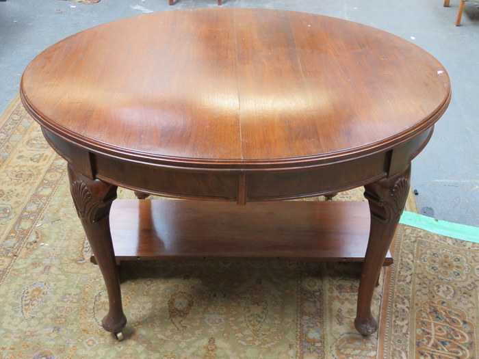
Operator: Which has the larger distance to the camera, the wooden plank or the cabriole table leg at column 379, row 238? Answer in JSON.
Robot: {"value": "wooden plank"}
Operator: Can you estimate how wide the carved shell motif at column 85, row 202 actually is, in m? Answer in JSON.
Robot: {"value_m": 0.08}
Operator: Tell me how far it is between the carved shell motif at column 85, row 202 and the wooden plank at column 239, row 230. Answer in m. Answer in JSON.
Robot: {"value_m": 0.72}
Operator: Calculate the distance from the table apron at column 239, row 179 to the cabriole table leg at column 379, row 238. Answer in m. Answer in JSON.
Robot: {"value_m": 0.54}
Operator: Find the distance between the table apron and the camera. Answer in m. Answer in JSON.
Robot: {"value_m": 2.00}
